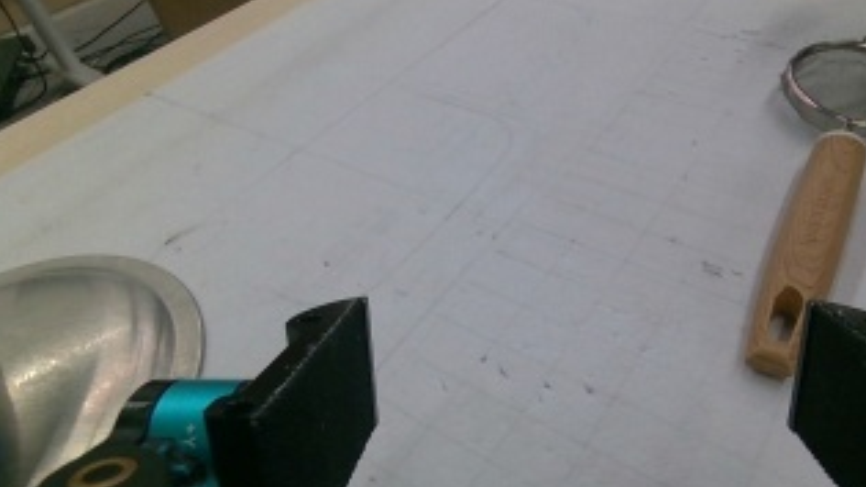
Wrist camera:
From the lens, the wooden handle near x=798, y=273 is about 8.3 in away.
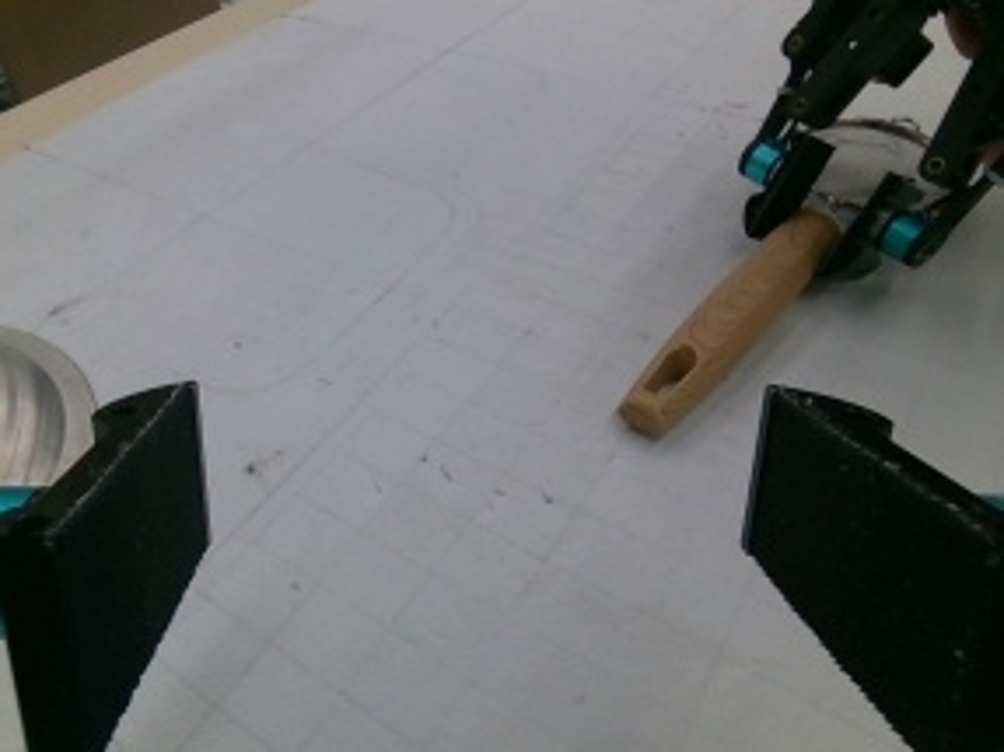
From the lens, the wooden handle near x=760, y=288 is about 10.1 in away.
